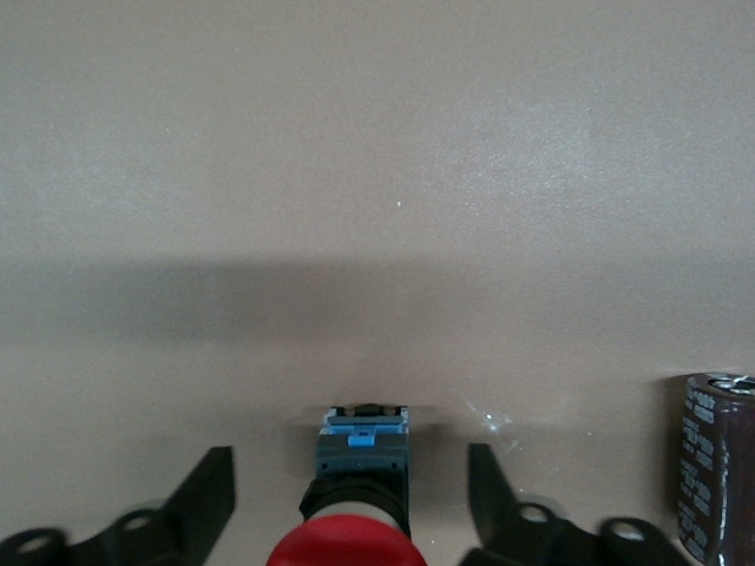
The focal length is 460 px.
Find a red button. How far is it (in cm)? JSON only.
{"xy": [355, 524], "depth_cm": 10.9}
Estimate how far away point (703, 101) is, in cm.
16.4
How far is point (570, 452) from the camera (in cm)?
18.1
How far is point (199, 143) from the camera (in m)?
0.17
